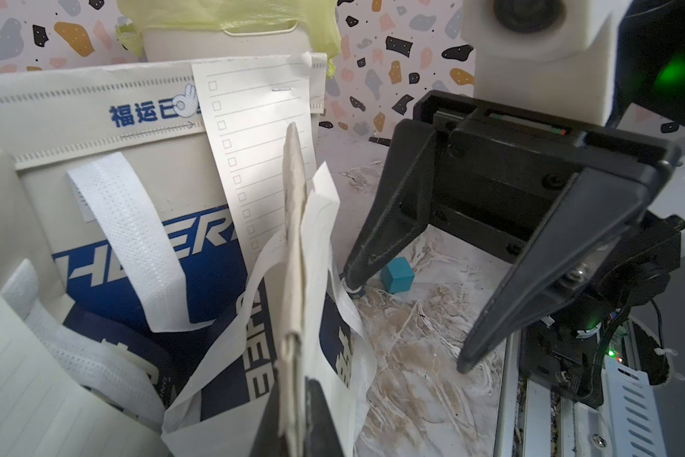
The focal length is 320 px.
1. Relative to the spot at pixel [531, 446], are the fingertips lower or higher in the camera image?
higher
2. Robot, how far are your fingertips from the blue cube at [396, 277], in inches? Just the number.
12.2
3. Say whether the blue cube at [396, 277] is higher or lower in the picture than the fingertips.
higher
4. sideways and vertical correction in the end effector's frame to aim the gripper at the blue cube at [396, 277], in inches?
right 4.6, down 5.8
